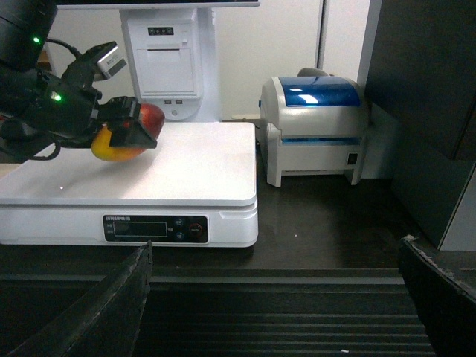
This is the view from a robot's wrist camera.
Left or right: which way must the jaws travel to line up with the checkout at x=282, y=327?
=> Right.
How far past the fingertips, in the pointing direction, is the white-and-blue printer at x=317, y=126? Use centimeters.
=> Approx. 40.5 centimetres.
In the approach direction, what's the distance between the fingertips and the mango at x=138, y=130? Use centimeters.
=> Approx. 26.9 centimetres.
